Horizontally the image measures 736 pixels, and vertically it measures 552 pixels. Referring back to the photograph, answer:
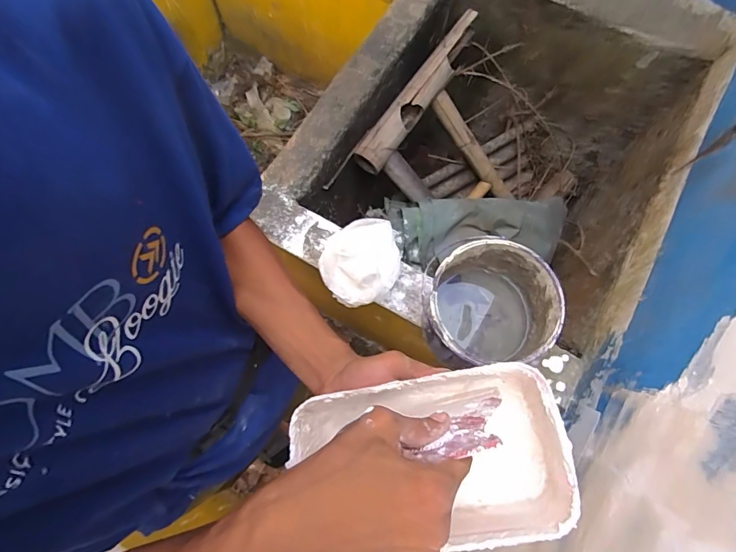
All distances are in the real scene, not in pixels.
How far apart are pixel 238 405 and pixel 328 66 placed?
1398mm

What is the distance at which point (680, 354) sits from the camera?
0.516m

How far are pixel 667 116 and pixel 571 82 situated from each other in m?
0.262

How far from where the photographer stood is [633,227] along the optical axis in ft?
2.911

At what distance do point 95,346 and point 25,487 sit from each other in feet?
0.287

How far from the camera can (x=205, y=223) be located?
33.7 cm

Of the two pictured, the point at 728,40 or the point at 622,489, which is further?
the point at 728,40

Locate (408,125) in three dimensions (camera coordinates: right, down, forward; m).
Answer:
(0.102, -0.378, 1.061)

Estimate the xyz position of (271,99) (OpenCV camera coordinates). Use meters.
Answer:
(-0.407, -0.740, 1.774)

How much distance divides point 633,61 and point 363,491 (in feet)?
3.981

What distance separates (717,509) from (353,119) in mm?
840

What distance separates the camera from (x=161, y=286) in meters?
0.317

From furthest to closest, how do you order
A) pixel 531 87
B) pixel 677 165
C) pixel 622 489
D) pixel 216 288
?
1. pixel 531 87
2. pixel 677 165
3. pixel 622 489
4. pixel 216 288

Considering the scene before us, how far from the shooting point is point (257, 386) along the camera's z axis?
1.781 ft

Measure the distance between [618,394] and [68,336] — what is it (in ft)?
2.107

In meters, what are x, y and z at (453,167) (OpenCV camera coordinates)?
(0.266, -0.337, 1.314)

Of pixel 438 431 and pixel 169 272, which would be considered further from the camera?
pixel 169 272

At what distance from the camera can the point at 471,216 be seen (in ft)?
3.532

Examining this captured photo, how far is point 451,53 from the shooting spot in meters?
1.048

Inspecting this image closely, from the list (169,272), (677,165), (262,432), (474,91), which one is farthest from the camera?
(474,91)

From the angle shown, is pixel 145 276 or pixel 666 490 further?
pixel 666 490

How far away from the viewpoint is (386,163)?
1047 millimetres

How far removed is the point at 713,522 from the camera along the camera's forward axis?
1.150ft
